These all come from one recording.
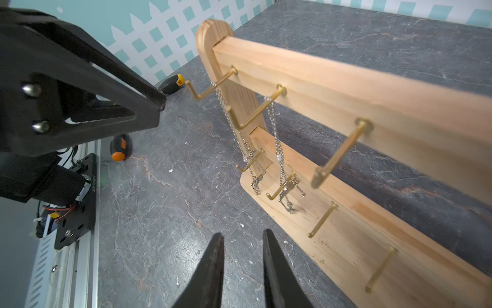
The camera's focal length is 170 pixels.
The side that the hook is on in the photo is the right.
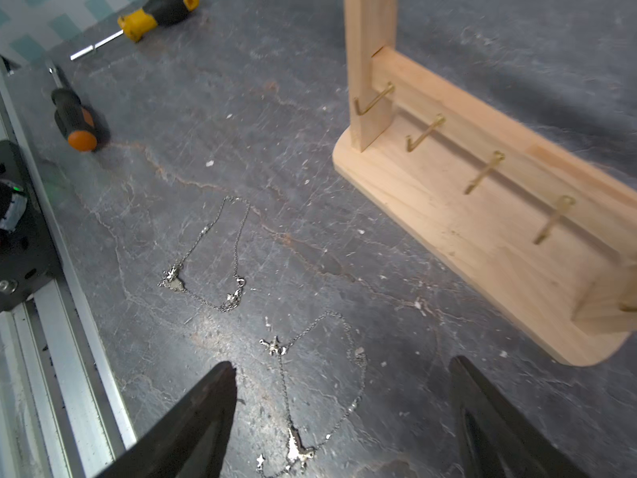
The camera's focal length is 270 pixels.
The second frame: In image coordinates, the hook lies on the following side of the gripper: right.
